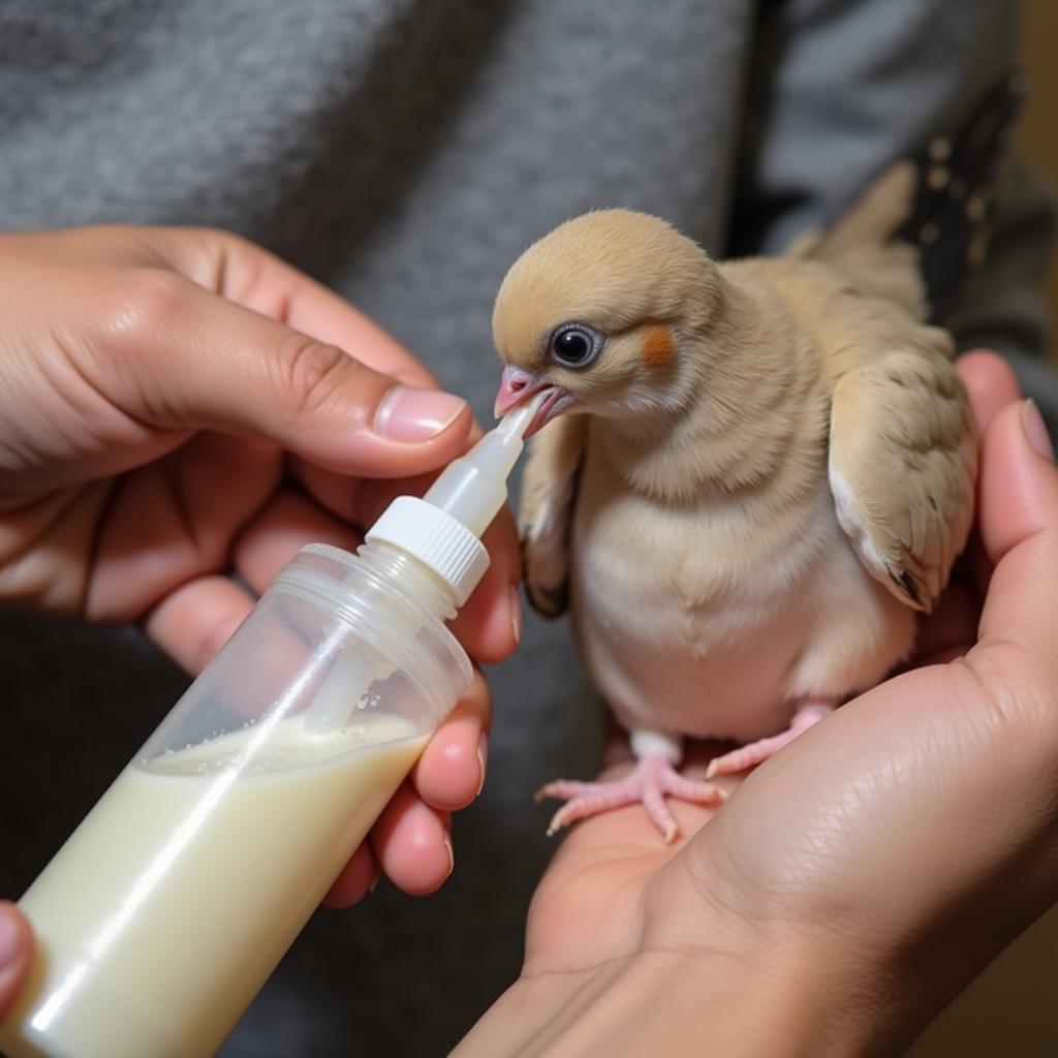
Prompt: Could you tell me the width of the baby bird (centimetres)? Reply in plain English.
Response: 6.7 cm, roughly.

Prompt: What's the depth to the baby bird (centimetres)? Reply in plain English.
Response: Estimated at 25.3 cm.

